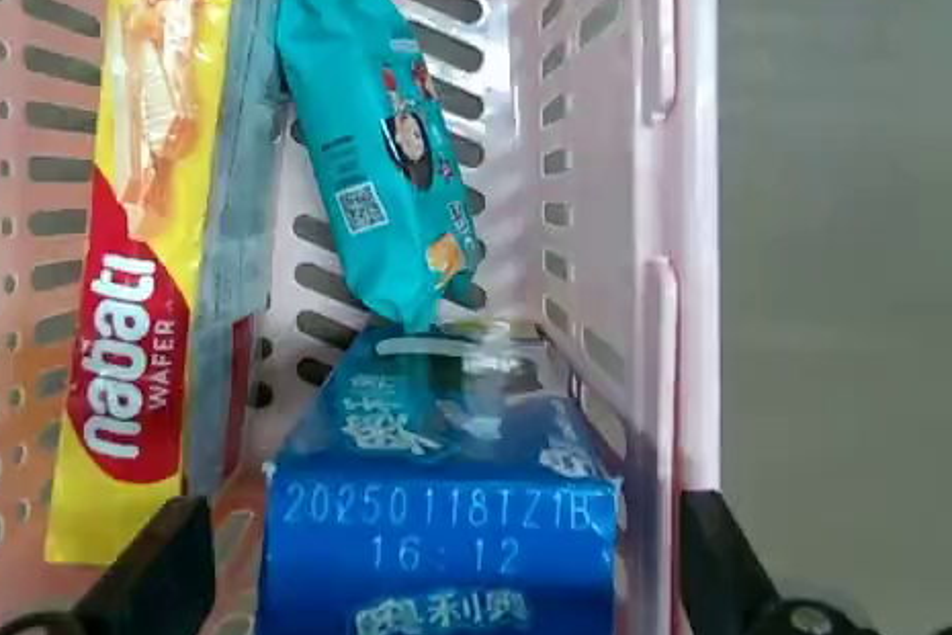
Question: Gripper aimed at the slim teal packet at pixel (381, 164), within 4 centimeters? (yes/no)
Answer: No.

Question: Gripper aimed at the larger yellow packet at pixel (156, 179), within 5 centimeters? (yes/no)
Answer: No.

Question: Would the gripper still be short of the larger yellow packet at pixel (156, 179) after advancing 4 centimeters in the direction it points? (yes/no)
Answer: Yes.

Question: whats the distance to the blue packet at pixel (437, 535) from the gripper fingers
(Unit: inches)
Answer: 1.1 inches.

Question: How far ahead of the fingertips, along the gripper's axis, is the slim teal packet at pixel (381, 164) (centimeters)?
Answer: 10.7 centimeters.

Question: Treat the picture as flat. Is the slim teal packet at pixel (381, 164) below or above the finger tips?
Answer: Above.

